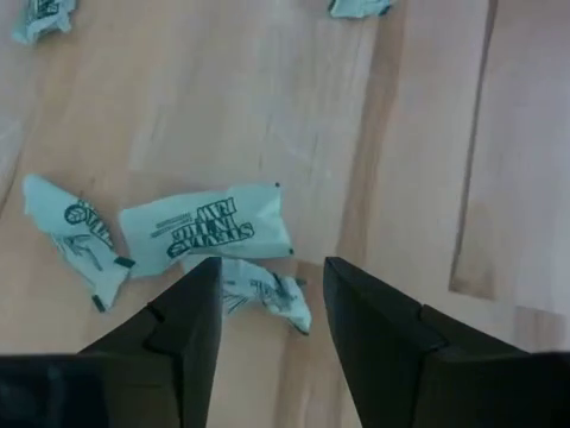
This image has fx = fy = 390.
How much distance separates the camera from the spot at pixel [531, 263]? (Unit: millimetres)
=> 154 millimetres.
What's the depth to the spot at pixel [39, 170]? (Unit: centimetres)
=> 14.4 centimetres.
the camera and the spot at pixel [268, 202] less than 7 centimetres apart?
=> No.
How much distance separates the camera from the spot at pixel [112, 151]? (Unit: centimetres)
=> 14.7 centimetres.
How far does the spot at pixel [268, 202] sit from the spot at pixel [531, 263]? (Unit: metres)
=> 0.101 metres.
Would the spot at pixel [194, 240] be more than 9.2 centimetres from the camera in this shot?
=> Yes.
